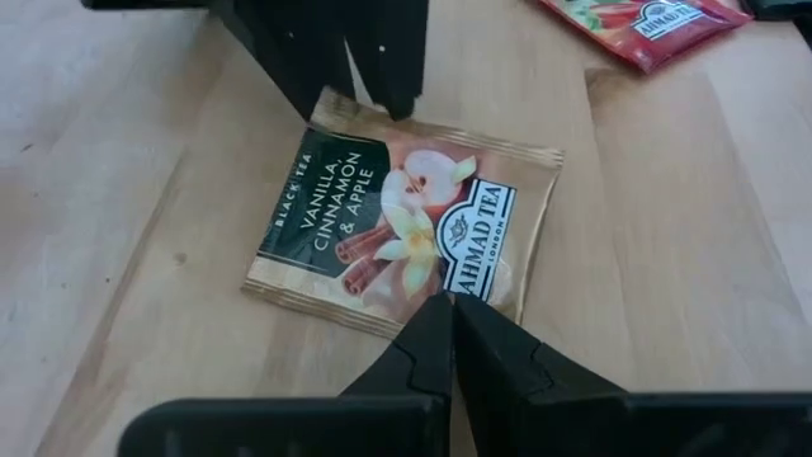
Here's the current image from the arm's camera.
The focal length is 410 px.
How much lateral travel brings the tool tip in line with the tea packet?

left: 1.4 centimeters

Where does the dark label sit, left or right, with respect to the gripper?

left

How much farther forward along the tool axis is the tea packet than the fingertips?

approximately 1.9 centimeters

